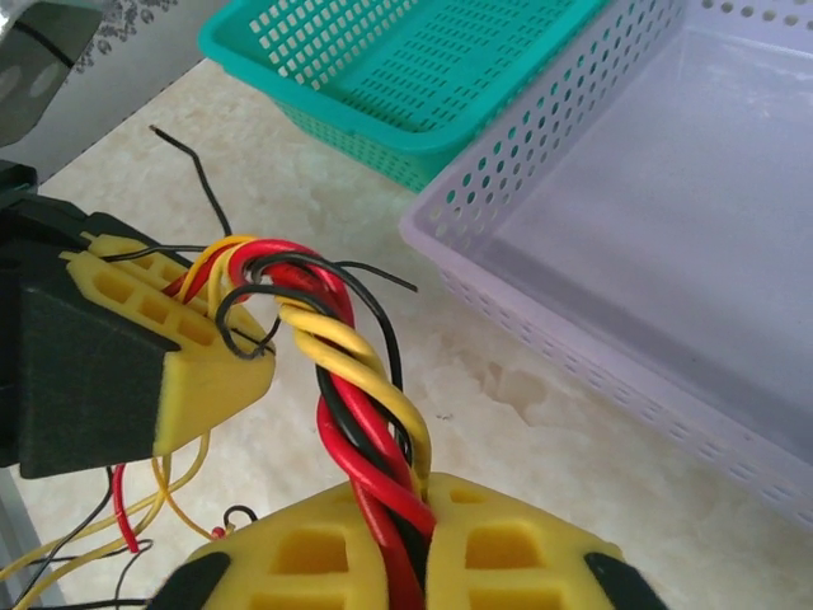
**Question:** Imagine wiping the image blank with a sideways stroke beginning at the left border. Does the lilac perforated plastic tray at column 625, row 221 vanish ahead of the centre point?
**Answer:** no

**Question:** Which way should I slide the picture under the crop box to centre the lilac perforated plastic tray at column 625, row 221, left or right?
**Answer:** left

